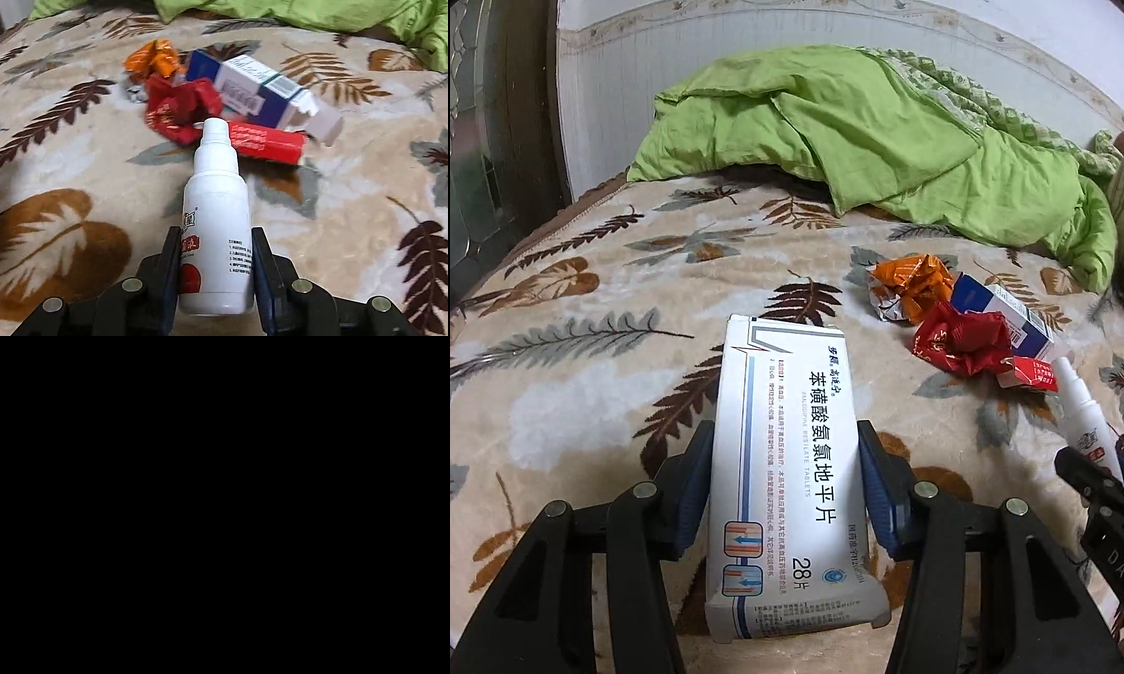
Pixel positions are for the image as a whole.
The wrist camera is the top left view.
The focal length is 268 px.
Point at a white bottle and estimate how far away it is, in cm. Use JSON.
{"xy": [216, 232], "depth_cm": 9.8}
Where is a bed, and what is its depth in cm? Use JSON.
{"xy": [393, 211], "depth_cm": 18.1}
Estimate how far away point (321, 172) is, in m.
0.212
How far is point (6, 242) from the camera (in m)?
0.158
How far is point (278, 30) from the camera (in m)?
0.426
